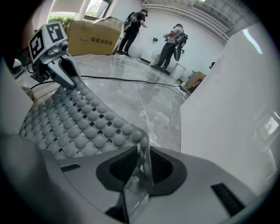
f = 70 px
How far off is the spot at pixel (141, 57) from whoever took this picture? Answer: Approximately 223.0 centimeters.
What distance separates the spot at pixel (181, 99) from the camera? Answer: 55.9 centimeters or so.
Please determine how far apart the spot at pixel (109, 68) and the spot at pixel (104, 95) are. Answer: Somewhere around 34.1 centimeters.
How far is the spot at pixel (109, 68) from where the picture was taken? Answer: The depth is 39.5 centimeters.
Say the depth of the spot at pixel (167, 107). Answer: The camera is 32.8 centimeters from the spot at pixel (167, 107).
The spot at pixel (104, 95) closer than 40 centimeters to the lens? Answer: yes
